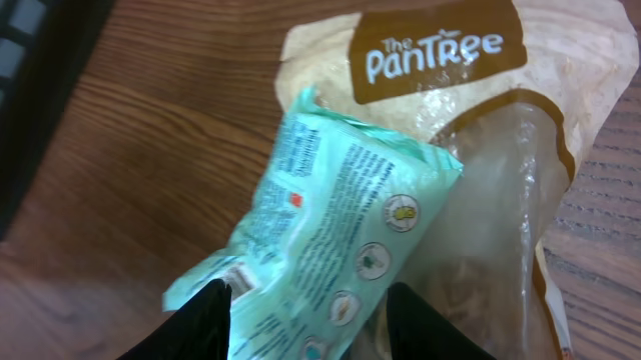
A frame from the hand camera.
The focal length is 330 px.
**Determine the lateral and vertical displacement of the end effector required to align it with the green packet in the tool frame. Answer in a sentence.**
To line the gripper up with the green packet, it should move 0.5 inches right and 0.8 inches up.

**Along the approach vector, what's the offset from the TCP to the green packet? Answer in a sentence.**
The axial distance from the jaws to the green packet is 1.3 inches.

